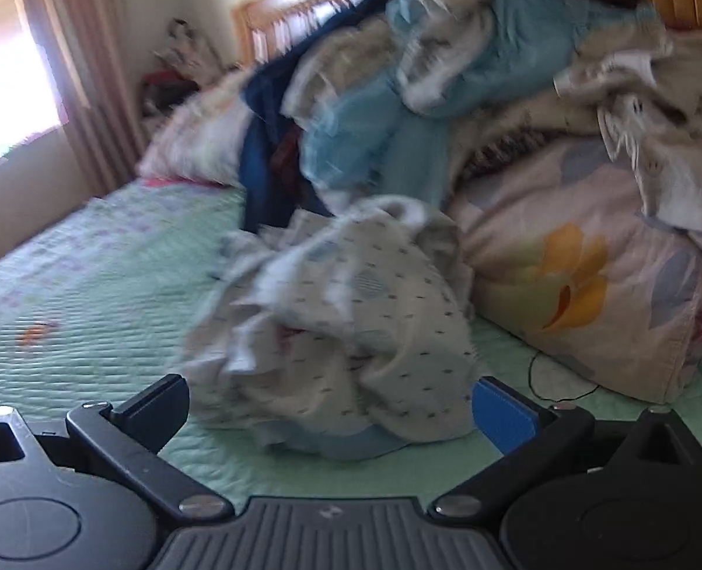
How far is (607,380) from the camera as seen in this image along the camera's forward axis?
11.14 inches

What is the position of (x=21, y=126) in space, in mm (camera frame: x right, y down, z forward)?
(-1825, -871, 1785)

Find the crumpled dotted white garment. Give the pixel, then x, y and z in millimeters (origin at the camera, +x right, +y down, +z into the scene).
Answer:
(349, 327), at (-1, 29, 295)

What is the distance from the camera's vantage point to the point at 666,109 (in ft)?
0.89

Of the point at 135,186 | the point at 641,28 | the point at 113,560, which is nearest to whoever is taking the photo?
the point at 113,560

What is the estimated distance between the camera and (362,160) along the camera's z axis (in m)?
0.47

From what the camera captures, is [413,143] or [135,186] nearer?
[413,143]

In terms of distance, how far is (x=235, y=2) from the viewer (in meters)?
1.65

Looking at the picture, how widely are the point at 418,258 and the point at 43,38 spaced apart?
8.115 ft

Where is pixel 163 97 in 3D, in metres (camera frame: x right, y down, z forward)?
(-0.972, -0.977, 1.974)

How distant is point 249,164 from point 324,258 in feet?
1.20

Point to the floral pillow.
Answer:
(594, 269)

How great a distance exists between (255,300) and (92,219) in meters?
1.16

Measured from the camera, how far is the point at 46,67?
168.2 cm

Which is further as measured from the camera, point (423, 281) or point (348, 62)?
point (348, 62)

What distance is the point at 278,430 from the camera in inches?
12.23

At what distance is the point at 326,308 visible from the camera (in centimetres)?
31.0

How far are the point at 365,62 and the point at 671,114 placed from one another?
1.129ft

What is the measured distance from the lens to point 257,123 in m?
0.65
